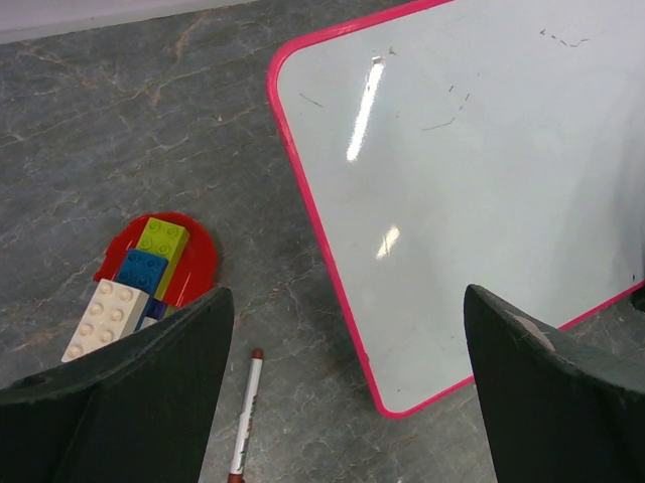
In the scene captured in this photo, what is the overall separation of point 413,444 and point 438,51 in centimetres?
31.5

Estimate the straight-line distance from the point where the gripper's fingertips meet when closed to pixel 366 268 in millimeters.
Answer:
152

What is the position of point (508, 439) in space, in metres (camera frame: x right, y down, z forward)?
(0.046, 0.049, 0.104)

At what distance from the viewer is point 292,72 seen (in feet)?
0.804

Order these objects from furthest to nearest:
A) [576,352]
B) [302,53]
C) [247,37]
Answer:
[247,37] → [302,53] → [576,352]

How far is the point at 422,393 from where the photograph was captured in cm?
35.4

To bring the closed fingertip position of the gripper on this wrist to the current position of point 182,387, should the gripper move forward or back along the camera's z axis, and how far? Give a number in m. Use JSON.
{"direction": "back", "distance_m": 0.042}

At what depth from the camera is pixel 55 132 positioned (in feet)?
1.514

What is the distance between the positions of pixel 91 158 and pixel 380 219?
324 millimetres

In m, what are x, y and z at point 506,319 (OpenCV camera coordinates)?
(0.047, 0.020, 0.108)

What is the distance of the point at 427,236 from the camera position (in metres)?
0.305

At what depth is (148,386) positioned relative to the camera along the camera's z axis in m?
0.089

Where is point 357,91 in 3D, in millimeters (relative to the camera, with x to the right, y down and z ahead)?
(21, -89, 258)

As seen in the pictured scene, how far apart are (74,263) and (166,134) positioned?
0.155 m

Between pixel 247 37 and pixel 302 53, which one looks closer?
pixel 302 53

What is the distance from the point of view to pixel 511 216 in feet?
1.049

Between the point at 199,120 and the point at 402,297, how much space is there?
29.7cm

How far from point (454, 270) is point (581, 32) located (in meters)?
0.186

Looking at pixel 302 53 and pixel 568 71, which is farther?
pixel 568 71

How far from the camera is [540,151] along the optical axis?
0.308m

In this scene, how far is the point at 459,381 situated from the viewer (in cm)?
36.2

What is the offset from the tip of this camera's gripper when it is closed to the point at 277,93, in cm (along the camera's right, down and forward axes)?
(-3.3, -10.2, 9.7)

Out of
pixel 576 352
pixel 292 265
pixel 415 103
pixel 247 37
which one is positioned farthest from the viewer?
pixel 247 37

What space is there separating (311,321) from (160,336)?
1.017 feet

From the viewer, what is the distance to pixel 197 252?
15.65 inches

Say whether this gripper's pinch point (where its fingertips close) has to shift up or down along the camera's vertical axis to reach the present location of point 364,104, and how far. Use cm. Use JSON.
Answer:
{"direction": "up", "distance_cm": 10.2}

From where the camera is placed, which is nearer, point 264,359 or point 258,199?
point 264,359
